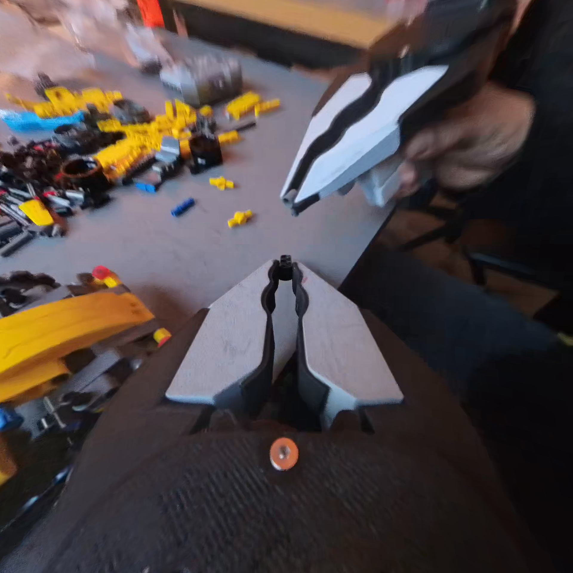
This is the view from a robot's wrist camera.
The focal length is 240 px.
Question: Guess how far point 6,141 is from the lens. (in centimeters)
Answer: 25.8 cm

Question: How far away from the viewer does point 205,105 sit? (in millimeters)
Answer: 322 mm

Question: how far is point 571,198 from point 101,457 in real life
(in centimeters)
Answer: 32.9 cm

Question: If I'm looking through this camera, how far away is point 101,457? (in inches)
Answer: 2.1 in

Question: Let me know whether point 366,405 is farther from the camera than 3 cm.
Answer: yep

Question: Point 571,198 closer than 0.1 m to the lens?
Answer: nope

